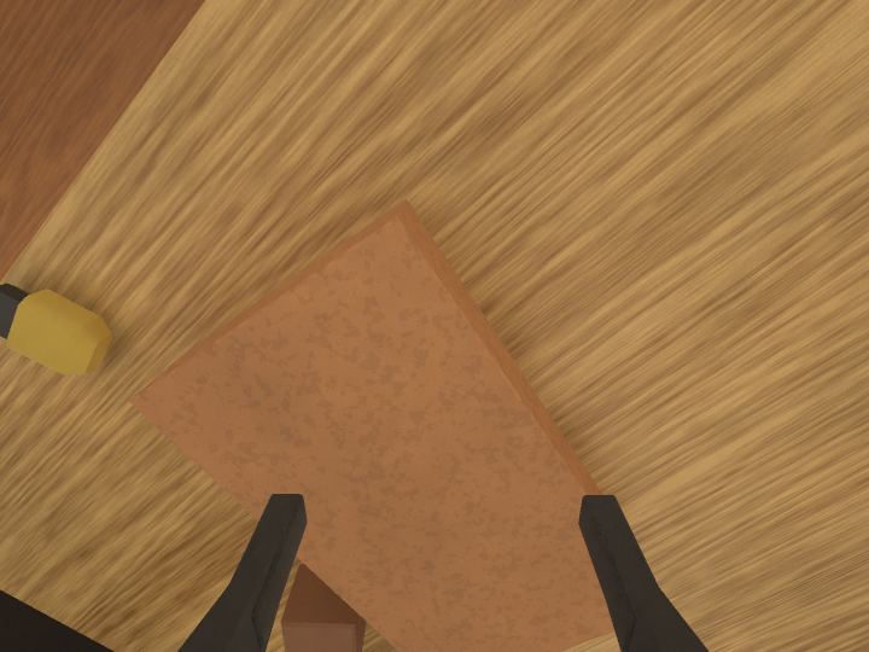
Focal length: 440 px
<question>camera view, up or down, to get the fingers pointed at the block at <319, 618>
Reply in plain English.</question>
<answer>That's a move down.</answer>
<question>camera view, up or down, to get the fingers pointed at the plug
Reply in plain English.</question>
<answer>That's a move up.</answer>
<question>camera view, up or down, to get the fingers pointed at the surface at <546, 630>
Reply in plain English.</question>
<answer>That's a move down.</answer>
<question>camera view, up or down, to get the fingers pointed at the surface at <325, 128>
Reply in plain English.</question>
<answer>That's a move up.</answer>
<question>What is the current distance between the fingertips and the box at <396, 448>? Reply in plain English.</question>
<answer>It measures 0.024m.</answer>
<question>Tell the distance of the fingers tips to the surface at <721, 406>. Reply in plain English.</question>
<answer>I estimate 0.121m.</answer>
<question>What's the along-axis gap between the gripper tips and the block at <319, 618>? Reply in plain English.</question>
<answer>Something like 0.027m.</answer>
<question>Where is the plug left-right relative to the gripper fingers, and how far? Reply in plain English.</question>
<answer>For the plug: 0.130m left.</answer>
